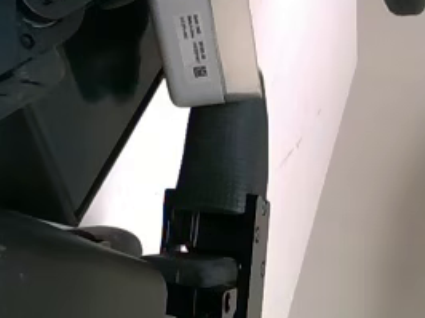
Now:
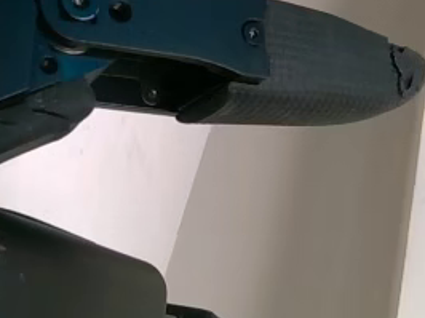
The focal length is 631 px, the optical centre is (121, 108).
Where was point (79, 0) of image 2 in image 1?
on the gripper
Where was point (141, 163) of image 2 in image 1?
out of view
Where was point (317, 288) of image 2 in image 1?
out of view
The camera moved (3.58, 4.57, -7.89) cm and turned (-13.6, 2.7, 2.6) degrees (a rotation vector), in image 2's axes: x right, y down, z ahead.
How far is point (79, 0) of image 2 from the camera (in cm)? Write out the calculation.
Same point in image 1: it moves with the camera, so can't triangulate
Depth by eye: about 8.9 cm
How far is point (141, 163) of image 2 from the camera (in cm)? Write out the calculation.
Same point in image 1: out of view, so can't triangulate
Depth by eye: about 60.4 cm
